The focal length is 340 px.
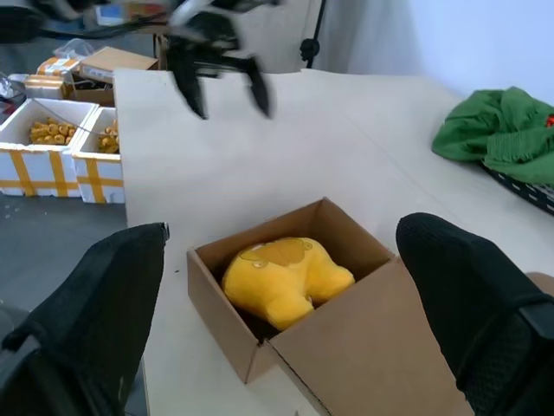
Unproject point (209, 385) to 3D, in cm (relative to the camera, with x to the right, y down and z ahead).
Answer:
(-4.2, 13.2, 24.0)

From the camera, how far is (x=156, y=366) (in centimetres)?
24.5

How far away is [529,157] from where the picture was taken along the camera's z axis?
0.48 m

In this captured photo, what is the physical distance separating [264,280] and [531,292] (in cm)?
19.8

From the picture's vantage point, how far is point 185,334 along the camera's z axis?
26.6 cm

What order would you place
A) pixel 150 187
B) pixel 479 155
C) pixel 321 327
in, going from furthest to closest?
pixel 479 155
pixel 150 187
pixel 321 327

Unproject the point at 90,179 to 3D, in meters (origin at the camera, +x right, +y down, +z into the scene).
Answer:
(-0.655, -0.072, 1.248)

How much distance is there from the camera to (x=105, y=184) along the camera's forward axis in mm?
1260

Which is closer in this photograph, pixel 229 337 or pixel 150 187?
pixel 229 337

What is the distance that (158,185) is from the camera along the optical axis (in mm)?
405

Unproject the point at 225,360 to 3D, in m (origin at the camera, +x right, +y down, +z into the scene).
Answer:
(-0.033, 0.121, 0.254)

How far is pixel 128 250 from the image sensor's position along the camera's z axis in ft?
0.24

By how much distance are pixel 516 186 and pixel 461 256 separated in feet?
1.86

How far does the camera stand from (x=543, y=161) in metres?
0.48

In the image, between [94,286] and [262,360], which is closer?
[94,286]

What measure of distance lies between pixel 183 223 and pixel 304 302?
178mm

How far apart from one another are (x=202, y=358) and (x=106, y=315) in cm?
21.5

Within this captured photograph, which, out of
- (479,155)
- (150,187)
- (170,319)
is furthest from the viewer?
(479,155)

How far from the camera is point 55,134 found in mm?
1356

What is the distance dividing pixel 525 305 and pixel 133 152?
1.487 feet

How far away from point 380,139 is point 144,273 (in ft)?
1.88

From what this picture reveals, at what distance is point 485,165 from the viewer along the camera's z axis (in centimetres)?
51.2
